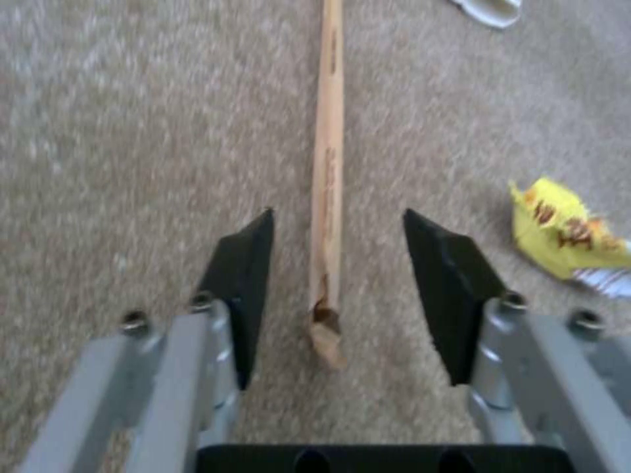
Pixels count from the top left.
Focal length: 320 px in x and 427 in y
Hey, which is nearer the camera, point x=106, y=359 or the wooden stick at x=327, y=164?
Point x=106, y=359.
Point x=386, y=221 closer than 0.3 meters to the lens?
Yes.
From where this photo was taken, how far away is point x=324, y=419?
0.135 meters.
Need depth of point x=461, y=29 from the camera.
0.323 meters.
